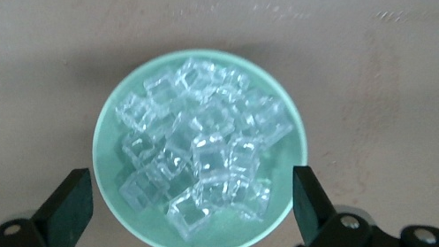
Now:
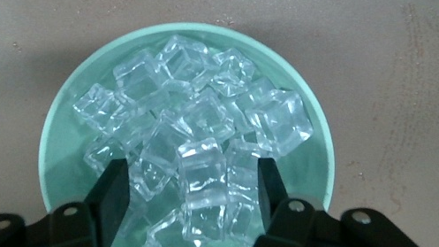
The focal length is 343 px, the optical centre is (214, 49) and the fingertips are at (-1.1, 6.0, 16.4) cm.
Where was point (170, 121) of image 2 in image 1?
[186, 121]
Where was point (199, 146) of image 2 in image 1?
[208, 139]
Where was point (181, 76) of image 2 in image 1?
[195, 87]
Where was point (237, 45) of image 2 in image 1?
[236, 63]
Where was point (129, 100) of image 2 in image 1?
[156, 105]
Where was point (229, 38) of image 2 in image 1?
[230, 59]
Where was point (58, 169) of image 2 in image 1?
[104, 157]
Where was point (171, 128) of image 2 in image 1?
[187, 126]
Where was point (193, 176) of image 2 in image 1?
[205, 159]
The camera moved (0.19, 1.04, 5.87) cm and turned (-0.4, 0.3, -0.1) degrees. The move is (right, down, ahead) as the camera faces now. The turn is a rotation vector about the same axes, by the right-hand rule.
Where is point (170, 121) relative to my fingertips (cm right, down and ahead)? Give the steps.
Match in image 1: (186, 121)
Lens distortion: small
Corrected for the turn = (186, 121) rotated by (0.4, -0.3, 0.1) degrees = (184, 118)
Shift in x = 184 - 170 = 14 px
Pixels from centre = 184 - 214 = -30 px
Depth = (focal length * move right - pixels from centre * move ahead) / shift = (343 * 0.19 - (-30) * 5.87) / 14 = (65.17 - (-176.1)) / 14 = 241.27 / 14 = 17.2 cm
Right of the camera = (x - centre x) * depth / focal length = (170 - 214) * 17.2 / 343 = -2.2 cm
Down from the camera = (y - centre y) * depth / focal length = (121 - 49) * 17.2 / 343 = 3.6 cm
Offset = (right, down, depth) - fingertips = (-2.2, 3.6, 17.2) - (-1.1, 6.0, 16.4) = (-1.1, -2.4, 0.8) cm
Between the fingers? no
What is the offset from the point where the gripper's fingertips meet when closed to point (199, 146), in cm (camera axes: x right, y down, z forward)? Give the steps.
Match in image 1: (208, 139)
Lens distortion: small, but the point shifts too little to triangulate reliably
Depth ~ 16.8 cm
Right of the camera = (x - centre x) * depth / focal length = (199 - 214) * 16.8 / 343 = -0.7 cm
Down from the camera = (y - centre y) * depth / focal length = (146 - 49) * 16.8 / 343 = 4.8 cm
Offset = (right, down, depth) - fingertips = (-0.7, 4.8, 16.8) - (-1.1, 6.0, 16.4) = (0.4, -1.2, 0.4) cm
Between the fingers? maybe
